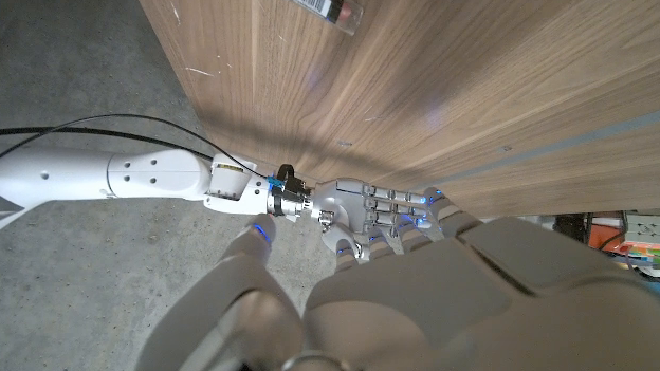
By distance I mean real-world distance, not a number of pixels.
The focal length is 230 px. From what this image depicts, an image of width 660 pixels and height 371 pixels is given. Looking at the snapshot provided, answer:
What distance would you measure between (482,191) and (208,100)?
1.712 feet

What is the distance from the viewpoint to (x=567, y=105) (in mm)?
221

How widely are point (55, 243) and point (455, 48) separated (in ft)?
3.343

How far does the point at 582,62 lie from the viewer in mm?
182

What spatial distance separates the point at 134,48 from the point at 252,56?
0.832m

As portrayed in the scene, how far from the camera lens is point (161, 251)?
2.439 feet

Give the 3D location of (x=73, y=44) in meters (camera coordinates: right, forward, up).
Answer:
(-0.784, 0.744, 0.394)

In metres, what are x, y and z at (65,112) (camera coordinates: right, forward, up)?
(-0.778, 0.706, 0.195)

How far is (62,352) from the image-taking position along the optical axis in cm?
61.8

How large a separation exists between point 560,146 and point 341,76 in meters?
0.269

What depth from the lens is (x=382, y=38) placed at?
206 millimetres

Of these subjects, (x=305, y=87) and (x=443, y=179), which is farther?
(x=443, y=179)

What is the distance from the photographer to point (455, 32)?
0.185 m

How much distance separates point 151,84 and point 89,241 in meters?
0.490

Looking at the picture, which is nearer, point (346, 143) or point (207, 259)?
point (346, 143)

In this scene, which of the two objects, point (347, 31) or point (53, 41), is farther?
point (53, 41)

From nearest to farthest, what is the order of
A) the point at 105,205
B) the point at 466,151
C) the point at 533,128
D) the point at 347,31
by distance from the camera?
1. the point at 347,31
2. the point at 533,128
3. the point at 466,151
4. the point at 105,205

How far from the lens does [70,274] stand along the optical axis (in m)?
0.657

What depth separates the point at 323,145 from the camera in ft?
1.444

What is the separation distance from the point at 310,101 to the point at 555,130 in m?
0.283

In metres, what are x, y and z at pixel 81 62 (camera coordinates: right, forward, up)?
(-0.761, 0.744, 0.344)

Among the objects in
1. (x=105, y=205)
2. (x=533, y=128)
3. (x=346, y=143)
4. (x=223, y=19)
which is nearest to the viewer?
(x=223, y=19)

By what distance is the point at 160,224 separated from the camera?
757mm
